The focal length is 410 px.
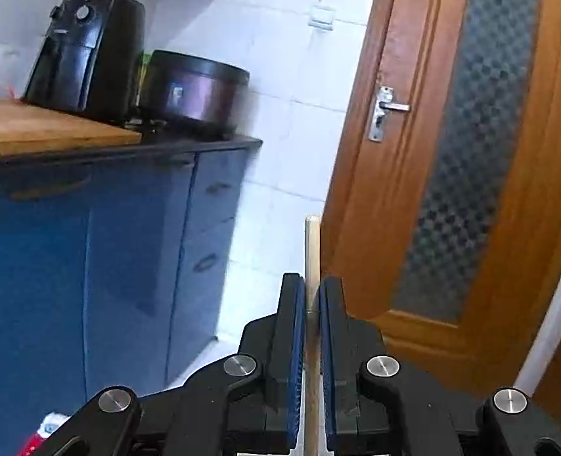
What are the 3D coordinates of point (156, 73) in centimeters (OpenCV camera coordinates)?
(-35.3, -41.6, 103.2)

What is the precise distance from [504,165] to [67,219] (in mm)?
1208

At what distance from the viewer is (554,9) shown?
970 millimetres

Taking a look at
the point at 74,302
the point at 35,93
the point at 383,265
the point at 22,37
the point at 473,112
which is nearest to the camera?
the point at 74,302

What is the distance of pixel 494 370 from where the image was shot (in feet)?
4.218

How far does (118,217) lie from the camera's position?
71.2 cm

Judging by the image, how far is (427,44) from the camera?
111.9 cm

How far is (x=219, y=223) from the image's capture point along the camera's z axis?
1241 mm

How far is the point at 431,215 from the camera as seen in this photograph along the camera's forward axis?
1.244 metres

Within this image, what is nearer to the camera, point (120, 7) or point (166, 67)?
point (120, 7)

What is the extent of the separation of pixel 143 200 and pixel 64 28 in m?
0.411

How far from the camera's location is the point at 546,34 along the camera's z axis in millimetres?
1002

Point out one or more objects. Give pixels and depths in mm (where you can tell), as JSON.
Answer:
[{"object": "wooden door", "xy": [468, 124], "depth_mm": 1149}, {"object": "thin wooden chopstick", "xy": [312, 250]}, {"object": "cooker", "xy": [192, 92], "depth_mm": 1024}, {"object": "black air fryer", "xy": [87, 54], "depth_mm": 709}]

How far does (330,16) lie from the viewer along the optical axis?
117.5 centimetres

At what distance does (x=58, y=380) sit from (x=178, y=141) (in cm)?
54.7

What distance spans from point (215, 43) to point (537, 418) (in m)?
1.426

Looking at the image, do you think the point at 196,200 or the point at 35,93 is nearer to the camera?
the point at 35,93

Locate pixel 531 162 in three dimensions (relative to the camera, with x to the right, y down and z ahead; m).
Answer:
(0.804, -0.193, 1.116)
